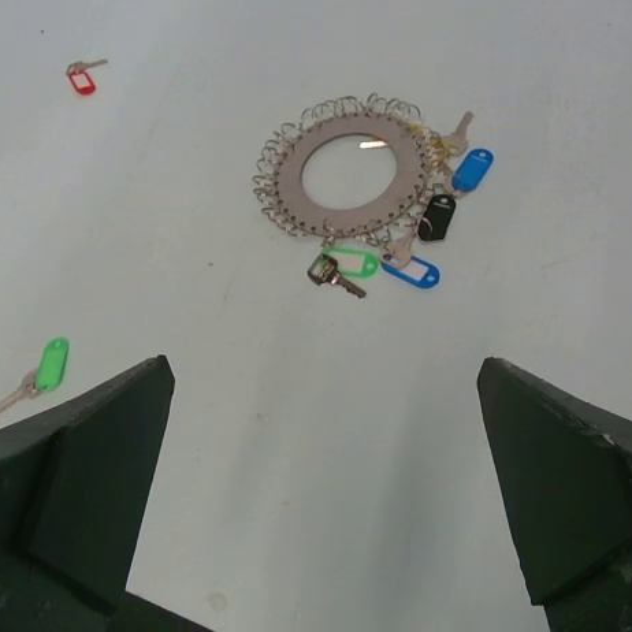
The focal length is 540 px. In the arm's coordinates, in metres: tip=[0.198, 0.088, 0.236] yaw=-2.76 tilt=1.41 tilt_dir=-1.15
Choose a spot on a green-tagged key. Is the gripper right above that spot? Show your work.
Green-tagged key: at (51, 372)
Where the gripper would land: (403, 503)
Gap right in the image ≈ -0.283 m
Gap up in the image ≈ 0.111 m
Image right, in the arm's axes = (cos(yaw), sin(yaw)) = (cos(-2.76), sin(-2.76)) = (-0.928, -0.372)
Image up, in the arm's axes = (-sin(yaw), cos(yaw)) = (0.372, -0.928)
Move = gap right · image right + gap up · image up = -0.283 · (-0.928, -0.372) + 0.111 · (0.372, -0.928) = (0.304, 0.002) m
Target = tip + move = (0.198, 0.088) + (0.304, 0.002) = (0.502, 0.090) m
Length of the move = √(0.304² + 0.002²) = 0.304 m
Lined up (within 0.02 m)? 0.304 ≥ 0.02, so no
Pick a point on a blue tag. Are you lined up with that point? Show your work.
Blue tag: at (479, 160)
Where the gripper would land: (403, 503)
Gap right in the image ≈ 0.083 m
Gap up in the image ≈ 0.269 m
Image right, in the arm's axes = (cos(yaw), sin(yaw)) = (cos(-2.76), sin(-2.76)) = (-0.928, -0.372)
Image up, in the arm's axes = (-sin(yaw), cos(yaw)) = (0.372, -0.928)
Move = gap right · image right + gap up · image up = 0.083 · (-0.928, -0.372) + 0.269 · (0.372, -0.928) = (0.023, -0.281) m
Target = tip + move = (0.198, 0.088) + (0.023, -0.281) = (0.221, -0.193) m
Length of the move = √(0.023² + (-0.281)²) = 0.282 m
Lined up (within 0.02 m)? 0.282 ≥ 0.02, so no
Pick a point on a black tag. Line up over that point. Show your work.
Black tag: at (442, 204)
Where the gripper would land: (403, 503)
Gap right in the image ≈ 0.048 m
Gap up in the image ≈ 0.225 m
Image right, in the arm's axes = (cos(yaw), sin(yaw)) = (cos(-2.76), sin(-2.76)) = (-0.928, -0.372)
Image up, in the arm's axes = (-sin(yaw), cos(yaw)) = (0.372, -0.928)
Move = gap right · image right + gap up · image up = 0.048 · (-0.928, -0.372) + 0.225 · (0.372, -0.928) = (0.039, -0.227) m
Target = tip + move = (0.198, 0.088) + (0.039, -0.227) = (0.237, -0.139) m
Length of the move = √(0.039² + (-0.227)²) = 0.230 m
Lined up before the move (within 0.02 m)? 0.230 ≥ 0.02, so no
